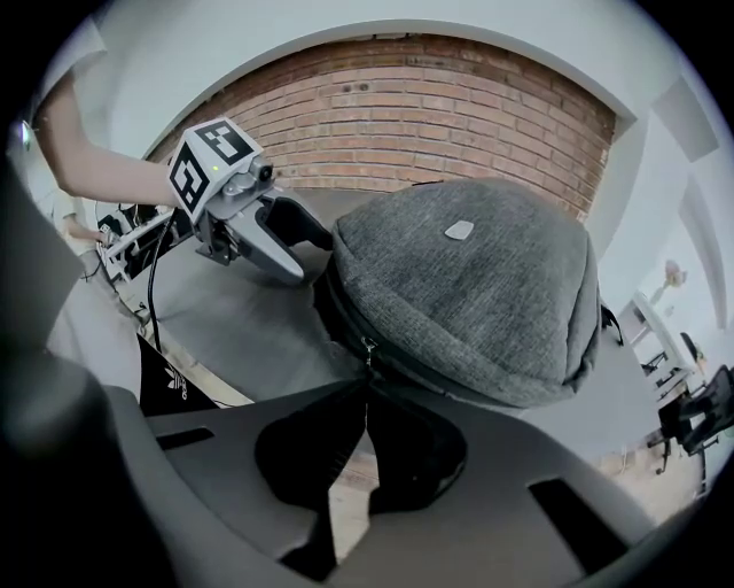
Estimate, in the real 3D scene, the distance from pixel column 342, row 164 to pixel column 483, row 167. (Unit: centimetres) Roughly is fine. Just the number.
Answer:
58
Pixel column 270, row 198 is how far from the camera, in centimetres? Roughly is fine. Just the number.
Answer:
17
How much is the distance from pixel column 270, row 198 to pixel column 364, row 149, in centimetres? Roughly is fine. Just the number.
Answer:
65
Work out how far pixel column 510, row 179 is from the camera's viewpoint. (Unit: centimetres) Roughly is fine. Just the number.
Answer:
49
distance from camera to pixel column 342, row 164, in centimetres? Roughly is fine. Just the number.
Answer:
66
Estimate depth: pixel column 364, row 149. (Unit: centimetres) Roughly is fine. Just the number.
Answer:
59
From where this photo was taken, how far away is pixel column 309, row 272, in centimetres? Roughly is fine. Just the number.
Answer:
24
